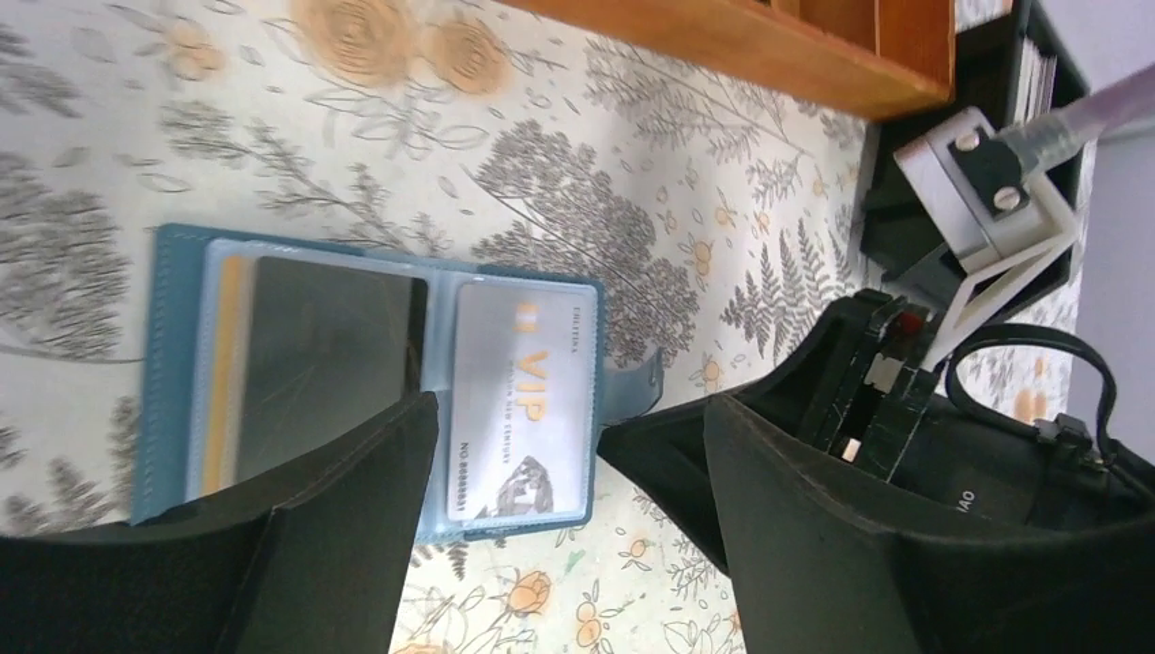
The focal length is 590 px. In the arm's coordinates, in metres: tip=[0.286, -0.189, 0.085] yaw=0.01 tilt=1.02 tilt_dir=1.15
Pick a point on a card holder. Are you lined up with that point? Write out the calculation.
Card holder: at (523, 483)
Where the gripper would land if lowered vertically: (459, 387)
Error right in the picture ≈ 0.025 m
Error up in the picture ≈ -0.037 m
Picture right, in the arm's axes = (cos(yaw), sin(yaw)) = (cos(0.01), sin(0.01)) = (1.000, 0.010)
Picture up, in the arm's axes = (-sin(yaw), cos(yaw)) = (-0.010, 1.000)
Move = error right * picture right + error up * picture up = 0.025 * (1.000, 0.010) + (-0.037) * (-0.010, 1.000) = (0.025, -0.037) m
Target = tip + move = (0.286, -0.189) + (0.025, -0.037) = (0.311, -0.226) m
Distance to move = sqrt(0.025^2 + (-0.037)^2) = 0.045 m
Lined up (within 0.02 m)? 0.045 >= 0.02, so no
